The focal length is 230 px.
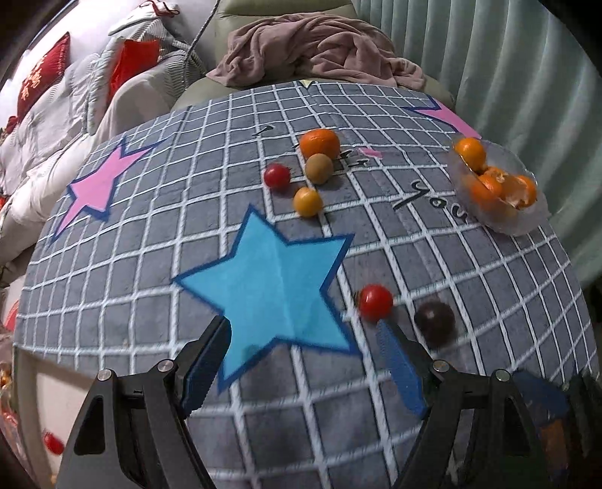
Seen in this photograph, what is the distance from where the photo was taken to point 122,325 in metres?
0.131

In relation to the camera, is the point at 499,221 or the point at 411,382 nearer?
the point at 411,382

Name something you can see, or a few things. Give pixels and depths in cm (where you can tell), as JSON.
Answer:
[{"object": "dark round fruit", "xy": [434, 319], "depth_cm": 11.4}, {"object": "brown fruit", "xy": [318, 167], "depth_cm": 18.4}, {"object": "red tomato", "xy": [374, 302], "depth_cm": 12.5}, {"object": "yellow fruit", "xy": [308, 202], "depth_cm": 16.6}, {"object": "crumpled pinkish blanket", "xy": [320, 49]}, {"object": "pale curtain", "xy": [527, 94]}]

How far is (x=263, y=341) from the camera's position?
130 millimetres

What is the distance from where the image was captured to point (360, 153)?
221 mm

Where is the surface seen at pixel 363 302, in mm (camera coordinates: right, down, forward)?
(34, 26, 127)

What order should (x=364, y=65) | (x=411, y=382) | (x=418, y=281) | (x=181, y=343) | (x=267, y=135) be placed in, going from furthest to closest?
(x=364, y=65), (x=267, y=135), (x=418, y=281), (x=181, y=343), (x=411, y=382)

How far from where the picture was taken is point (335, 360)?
123mm

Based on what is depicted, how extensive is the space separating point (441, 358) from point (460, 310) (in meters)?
0.039

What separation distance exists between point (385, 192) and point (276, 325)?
14.4 centimetres

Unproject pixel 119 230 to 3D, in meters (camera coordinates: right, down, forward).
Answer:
(-0.186, -0.027, 0.179)

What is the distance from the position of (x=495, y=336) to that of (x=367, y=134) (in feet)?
0.827

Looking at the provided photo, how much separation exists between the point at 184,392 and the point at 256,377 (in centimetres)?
6.1

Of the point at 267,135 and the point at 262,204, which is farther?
the point at 267,135

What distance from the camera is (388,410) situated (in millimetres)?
106

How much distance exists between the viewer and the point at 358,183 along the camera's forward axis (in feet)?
0.643

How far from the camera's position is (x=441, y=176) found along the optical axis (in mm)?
208

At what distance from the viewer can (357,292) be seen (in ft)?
0.476
